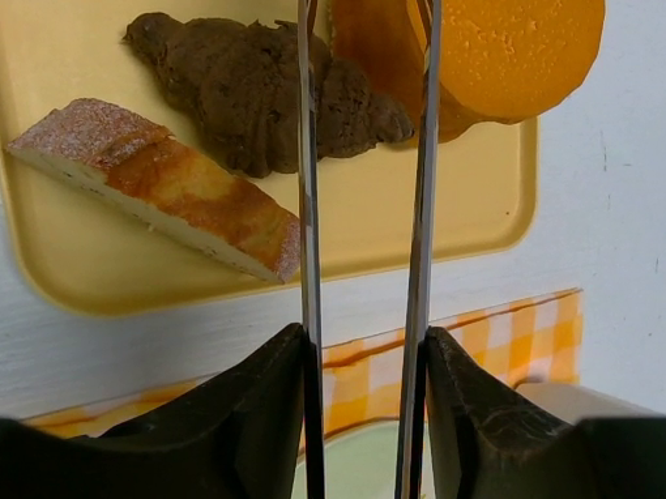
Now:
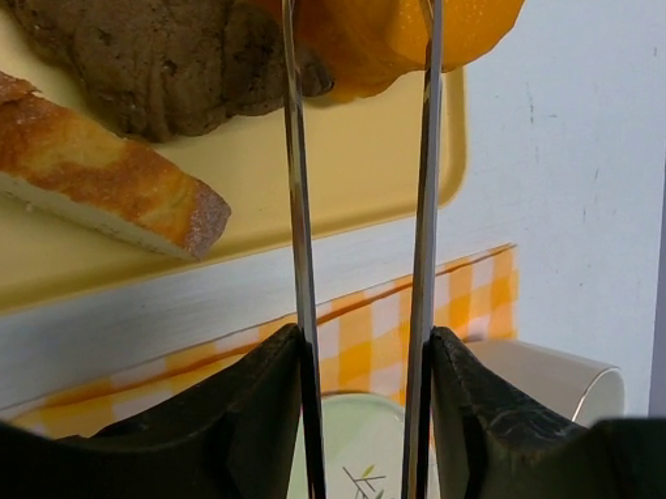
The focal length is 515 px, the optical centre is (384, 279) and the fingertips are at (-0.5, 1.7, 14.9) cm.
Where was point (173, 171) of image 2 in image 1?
[270, 204]
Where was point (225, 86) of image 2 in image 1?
[319, 132]
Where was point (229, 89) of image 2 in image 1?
[322, 135]
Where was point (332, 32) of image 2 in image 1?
[409, 86]
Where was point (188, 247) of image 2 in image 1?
[277, 271]
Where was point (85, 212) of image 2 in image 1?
[196, 235]
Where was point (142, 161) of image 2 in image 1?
[247, 195]
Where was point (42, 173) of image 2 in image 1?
[168, 201]
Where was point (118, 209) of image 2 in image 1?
[224, 234]
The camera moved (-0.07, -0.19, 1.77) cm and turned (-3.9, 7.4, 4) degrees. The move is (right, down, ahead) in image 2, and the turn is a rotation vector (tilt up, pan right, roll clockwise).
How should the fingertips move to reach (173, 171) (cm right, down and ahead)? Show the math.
Same point in image 1: (270, 204)
Lens distortion: small, but the shift is too small to rely on once the turn is undone
Depth ≈ 16.5 cm
Right of the camera = (x − centre x) × depth / focal length = (173 − 384) × 16.5 / 515 = -6.8 cm
Down from the camera = (y − centre y) × depth / focal length = (171 − 279) × 16.5 / 515 = -3.5 cm
Offset = (right, down, depth) − fingertips = (-6.8, -3.5, 16.5) − (-0.5, 1.7, 14.9) = (-6.3, -5.2, 1.6) cm
If I closed now, would that point be between the fingertips? no
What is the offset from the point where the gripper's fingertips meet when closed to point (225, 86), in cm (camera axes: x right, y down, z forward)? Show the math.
Same point in image 1: (319, 132)
Lens distortion: small, but the shift is too small to rely on once the turn is undone
Depth ≈ 18.7 cm
Right of the camera = (x − centre x) × depth / focal length = (225 − 384) × 18.7 / 515 = -5.8 cm
Down from the camera = (y − centre y) × depth / focal length = (86 − 279) × 18.7 / 515 = -7.0 cm
Offset = (right, down, depth) − fingertips = (-5.8, -7.0, 18.7) − (-0.5, 1.7, 14.9) = (-5.3, -8.7, 3.8) cm
If I closed now, would that point be between the fingertips? no
